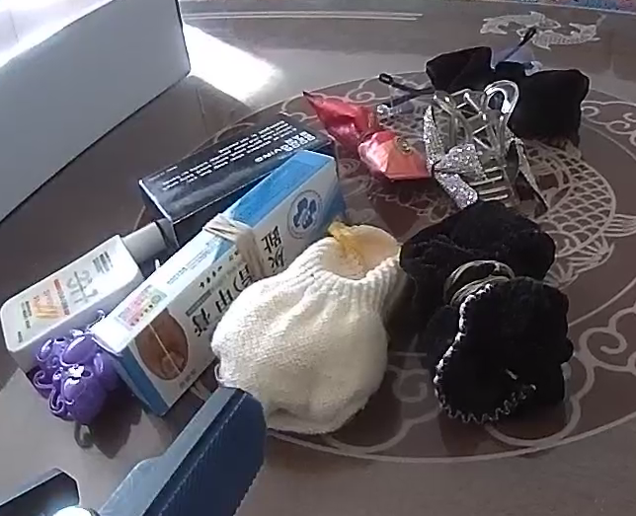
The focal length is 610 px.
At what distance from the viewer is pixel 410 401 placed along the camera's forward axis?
23.2 centimetres

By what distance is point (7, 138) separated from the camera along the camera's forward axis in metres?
0.401

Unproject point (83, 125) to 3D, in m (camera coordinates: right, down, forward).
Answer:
(-0.196, -0.099, 0.462)

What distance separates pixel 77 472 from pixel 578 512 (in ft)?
0.657

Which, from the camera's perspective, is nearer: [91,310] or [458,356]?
[458,356]

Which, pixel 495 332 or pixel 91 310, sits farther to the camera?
pixel 91 310

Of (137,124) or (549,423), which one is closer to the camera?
(549,423)

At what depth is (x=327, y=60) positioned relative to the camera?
52.0cm

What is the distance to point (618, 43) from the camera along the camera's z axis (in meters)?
0.455

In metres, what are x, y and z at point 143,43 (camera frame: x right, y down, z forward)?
(-0.162, -0.177, 0.494)

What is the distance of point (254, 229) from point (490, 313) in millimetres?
114

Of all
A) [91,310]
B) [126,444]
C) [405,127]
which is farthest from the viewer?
[405,127]

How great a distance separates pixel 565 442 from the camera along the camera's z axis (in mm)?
199

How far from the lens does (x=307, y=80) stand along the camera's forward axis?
1.614 feet

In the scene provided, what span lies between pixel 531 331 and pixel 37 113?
1.271 feet

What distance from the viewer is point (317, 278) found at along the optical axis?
23.5 cm

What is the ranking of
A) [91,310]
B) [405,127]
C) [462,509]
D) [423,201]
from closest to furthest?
1. [462,509]
2. [91,310]
3. [423,201]
4. [405,127]

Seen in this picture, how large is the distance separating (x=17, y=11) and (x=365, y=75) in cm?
45.2

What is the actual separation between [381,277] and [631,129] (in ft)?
0.713

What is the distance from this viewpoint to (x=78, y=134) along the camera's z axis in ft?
1.507

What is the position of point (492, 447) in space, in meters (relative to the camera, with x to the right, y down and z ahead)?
(0.060, 0.069, 0.207)

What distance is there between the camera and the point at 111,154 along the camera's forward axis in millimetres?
459

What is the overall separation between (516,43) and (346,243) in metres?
0.323
